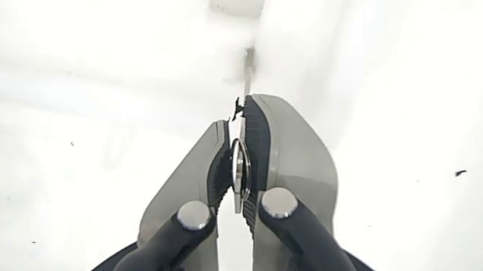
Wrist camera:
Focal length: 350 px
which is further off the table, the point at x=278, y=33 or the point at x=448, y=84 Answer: The point at x=278, y=33 is higher.
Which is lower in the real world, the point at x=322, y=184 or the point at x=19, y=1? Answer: The point at x=19, y=1 is lower.
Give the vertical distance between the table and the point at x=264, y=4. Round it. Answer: Its height is 3 cm.
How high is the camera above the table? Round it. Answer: The camera is at 19 cm.
